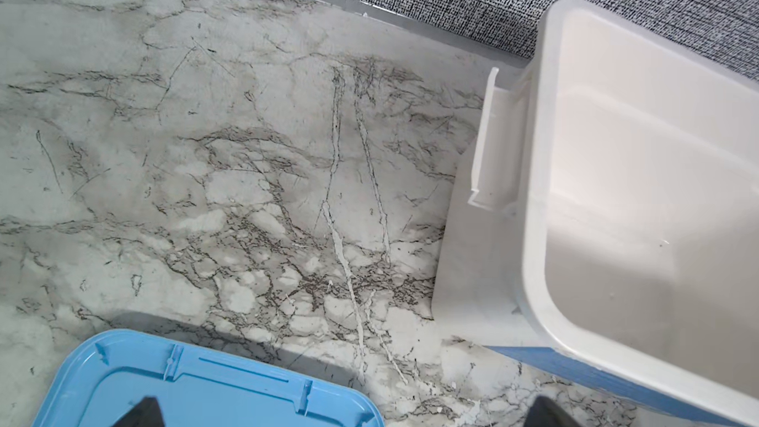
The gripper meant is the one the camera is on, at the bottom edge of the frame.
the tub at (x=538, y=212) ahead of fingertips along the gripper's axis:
112 millimeters
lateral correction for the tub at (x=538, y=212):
right
